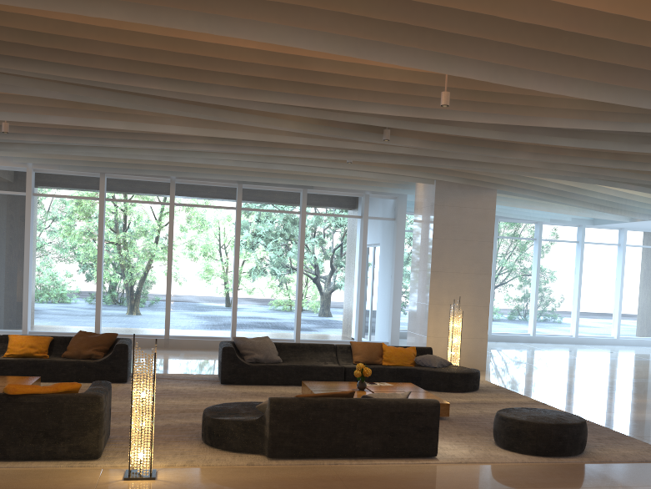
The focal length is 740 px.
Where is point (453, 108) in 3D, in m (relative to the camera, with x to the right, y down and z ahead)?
(1.38, -1.46, 8.07)

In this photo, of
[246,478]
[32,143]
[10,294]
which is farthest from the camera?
[10,294]

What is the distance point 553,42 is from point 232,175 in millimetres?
9768

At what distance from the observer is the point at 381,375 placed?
11.4 metres

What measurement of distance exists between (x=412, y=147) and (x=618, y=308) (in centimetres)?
1424

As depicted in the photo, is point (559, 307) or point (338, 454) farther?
point (559, 307)

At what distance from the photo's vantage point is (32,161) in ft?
48.9

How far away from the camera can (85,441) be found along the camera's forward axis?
21.1ft

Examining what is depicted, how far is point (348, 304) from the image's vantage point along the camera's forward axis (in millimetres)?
16390

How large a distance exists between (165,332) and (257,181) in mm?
3670

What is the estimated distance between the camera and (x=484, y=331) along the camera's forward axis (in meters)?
14.2

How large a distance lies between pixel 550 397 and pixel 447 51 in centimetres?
691

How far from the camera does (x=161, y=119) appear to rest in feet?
32.7

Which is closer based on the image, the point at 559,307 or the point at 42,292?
the point at 42,292

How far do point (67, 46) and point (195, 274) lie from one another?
9.11 metres

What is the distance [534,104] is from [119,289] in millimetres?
10190

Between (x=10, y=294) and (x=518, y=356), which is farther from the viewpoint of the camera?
(x=518, y=356)

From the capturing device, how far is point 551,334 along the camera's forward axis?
21.5 metres

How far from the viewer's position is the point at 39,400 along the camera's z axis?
637cm

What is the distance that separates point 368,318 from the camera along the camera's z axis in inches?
648

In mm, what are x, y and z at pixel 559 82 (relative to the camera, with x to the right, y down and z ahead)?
(2136, -1471, 6816)

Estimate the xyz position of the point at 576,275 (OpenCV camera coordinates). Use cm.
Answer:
(741, 92, 2159)

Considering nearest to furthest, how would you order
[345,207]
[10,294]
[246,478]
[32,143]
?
[246,478] < [32,143] < [10,294] < [345,207]
